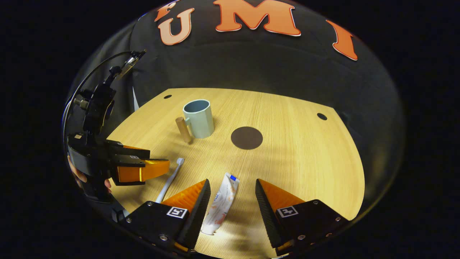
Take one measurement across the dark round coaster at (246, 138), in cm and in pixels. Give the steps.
Actual size ~ 8.9 cm
Edges: (230, 138), (262, 138)
Size in the image = 262 - 230 = 32 px
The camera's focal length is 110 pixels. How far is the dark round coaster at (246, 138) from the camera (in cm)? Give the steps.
Distance from the camera = focal length * actual size / size in the image = 110 * 8.9 / 32 = 30.6 cm
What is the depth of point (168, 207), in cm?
6.2
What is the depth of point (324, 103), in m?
0.42
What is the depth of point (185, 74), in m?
0.56
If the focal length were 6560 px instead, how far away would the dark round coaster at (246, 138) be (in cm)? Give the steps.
Distance from the camera = focal length * actual size / size in the image = 6560 * 8.9 / 32 = 1824.5 cm
